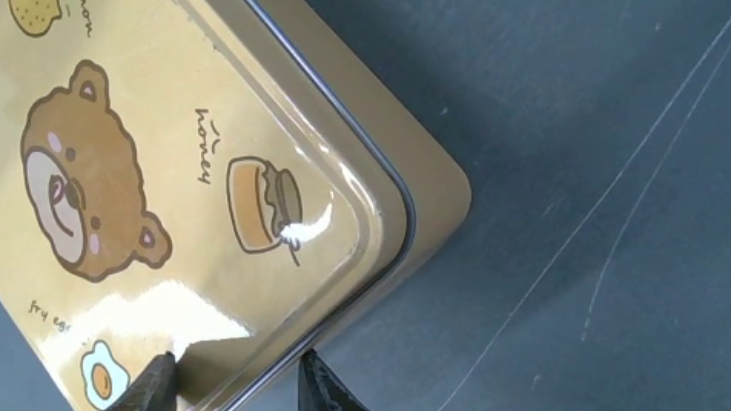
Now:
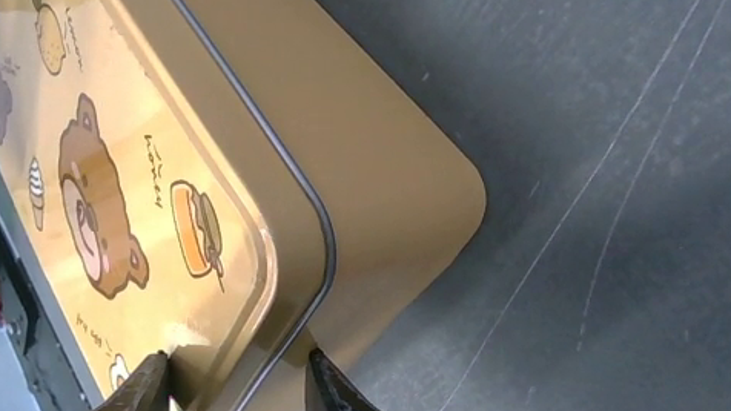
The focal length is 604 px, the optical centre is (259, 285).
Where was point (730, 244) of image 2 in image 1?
[714, 247]
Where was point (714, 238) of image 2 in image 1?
[703, 243]
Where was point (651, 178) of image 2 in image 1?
[654, 198]
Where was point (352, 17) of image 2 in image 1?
[364, 49]
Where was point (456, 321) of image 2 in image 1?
[463, 324]
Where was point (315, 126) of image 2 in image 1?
[398, 148]
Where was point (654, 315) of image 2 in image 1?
[652, 305]
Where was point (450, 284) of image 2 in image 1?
[458, 292]
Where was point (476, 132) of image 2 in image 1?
[493, 158]
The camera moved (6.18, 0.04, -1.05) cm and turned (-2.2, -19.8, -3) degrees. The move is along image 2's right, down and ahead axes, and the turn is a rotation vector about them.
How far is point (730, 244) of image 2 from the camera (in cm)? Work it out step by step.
In image 1: (714, 247)
Lens distortion: too large to triangulate
Estimated depth ≈ 10.1 cm
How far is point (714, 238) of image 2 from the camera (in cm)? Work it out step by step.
In image 1: (703, 243)
Lens distortion: too large to triangulate
Estimated depth ≈ 10.2 cm
